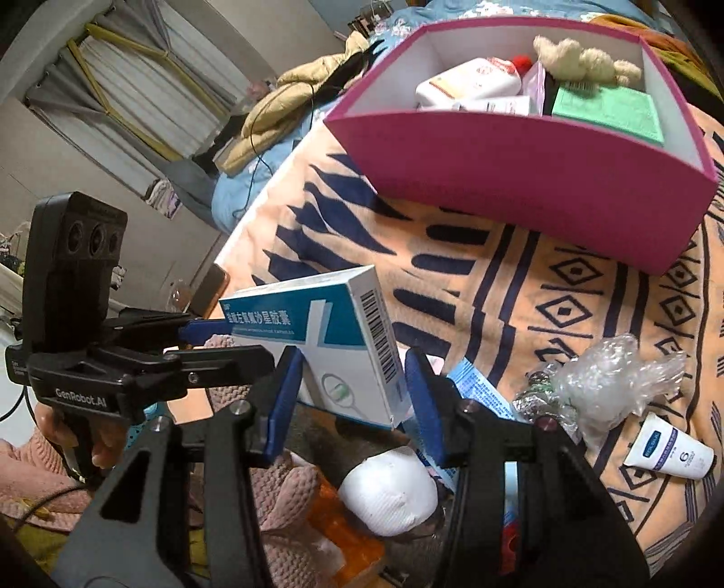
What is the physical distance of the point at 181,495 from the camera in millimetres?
48

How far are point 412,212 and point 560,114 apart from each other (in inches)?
6.68

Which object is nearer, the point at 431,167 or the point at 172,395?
the point at 172,395

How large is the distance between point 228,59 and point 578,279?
9.173 feet

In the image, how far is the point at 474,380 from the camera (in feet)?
0.490

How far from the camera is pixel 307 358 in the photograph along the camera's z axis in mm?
116

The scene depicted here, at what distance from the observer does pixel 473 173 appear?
17.1 centimetres

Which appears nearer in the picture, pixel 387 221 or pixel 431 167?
pixel 431 167

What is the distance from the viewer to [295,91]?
0.675m

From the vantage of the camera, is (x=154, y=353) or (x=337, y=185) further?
(x=337, y=185)

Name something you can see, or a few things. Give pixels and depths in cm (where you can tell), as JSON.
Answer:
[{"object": "pink box", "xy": [521, 181], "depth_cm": 14.7}, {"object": "plush toy", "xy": [584, 59]}, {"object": "small tube", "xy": [670, 452]}, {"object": "white bottle", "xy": [471, 82], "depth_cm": 20.5}]

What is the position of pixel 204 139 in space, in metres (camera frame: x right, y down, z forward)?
(-1.251, -1.230, 1.908)

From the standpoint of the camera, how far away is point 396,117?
0.528 feet

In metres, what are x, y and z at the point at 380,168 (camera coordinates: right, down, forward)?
(0.026, -0.104, 0.235)

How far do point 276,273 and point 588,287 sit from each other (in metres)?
0.296

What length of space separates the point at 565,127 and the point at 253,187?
0.828m

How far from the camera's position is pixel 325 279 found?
104mm

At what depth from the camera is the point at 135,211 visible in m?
1.475
